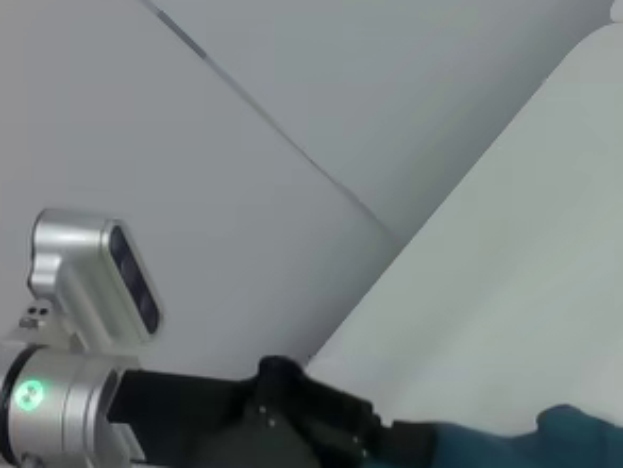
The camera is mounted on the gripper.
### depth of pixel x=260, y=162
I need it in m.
Estimated at 0.901 m.

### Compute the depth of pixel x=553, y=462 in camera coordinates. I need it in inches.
The depth is 22.1 in.

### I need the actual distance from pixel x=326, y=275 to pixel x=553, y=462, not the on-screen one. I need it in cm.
I get 38.1 cm.

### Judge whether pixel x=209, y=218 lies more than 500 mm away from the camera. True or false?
true

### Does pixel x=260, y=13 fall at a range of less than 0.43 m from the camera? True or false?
false

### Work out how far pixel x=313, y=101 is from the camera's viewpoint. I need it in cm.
Pixel x=313, y=101 sits about 90.5 cm away.

